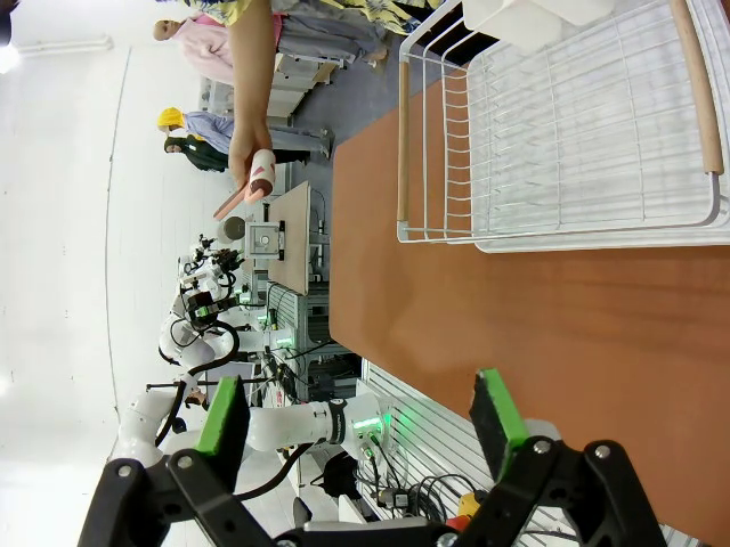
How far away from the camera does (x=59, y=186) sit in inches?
117.82

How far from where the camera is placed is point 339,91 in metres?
3.476

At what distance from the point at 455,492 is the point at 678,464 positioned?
59.2 centimetres

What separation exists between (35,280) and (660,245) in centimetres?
420.7

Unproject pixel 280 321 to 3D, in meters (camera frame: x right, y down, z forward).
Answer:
(-0.559, 0.264, 2.650)

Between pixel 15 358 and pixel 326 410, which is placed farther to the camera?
pixel 15 358

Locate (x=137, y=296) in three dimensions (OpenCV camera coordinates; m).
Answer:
(-2.060, 0.138, 3.341)

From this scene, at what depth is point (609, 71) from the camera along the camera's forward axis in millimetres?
378

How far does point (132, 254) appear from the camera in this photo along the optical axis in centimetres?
331.4

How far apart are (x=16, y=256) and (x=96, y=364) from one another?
1.292 meters

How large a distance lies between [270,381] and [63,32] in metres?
3.904

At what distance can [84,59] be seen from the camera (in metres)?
2.991

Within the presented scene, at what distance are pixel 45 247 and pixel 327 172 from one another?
2.728 meters

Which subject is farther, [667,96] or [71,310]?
[71,310]

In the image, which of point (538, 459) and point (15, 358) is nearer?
point (538, 459)

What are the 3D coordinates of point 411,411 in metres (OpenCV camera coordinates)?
(0.116, 0.334, 1.017)

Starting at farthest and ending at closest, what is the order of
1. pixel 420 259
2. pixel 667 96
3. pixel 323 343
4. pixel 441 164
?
1. pixel 323 343
2. pixel 420 259
3. pixel 441 164
4. pixel 667 96

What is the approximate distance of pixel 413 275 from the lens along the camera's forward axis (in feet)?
2.732

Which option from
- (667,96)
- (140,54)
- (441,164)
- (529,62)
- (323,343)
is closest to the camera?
(667,96)

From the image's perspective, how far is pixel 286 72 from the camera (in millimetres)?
3058

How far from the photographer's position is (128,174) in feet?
10.705

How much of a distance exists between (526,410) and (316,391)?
6.730 feet

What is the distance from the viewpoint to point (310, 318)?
2.330 metres
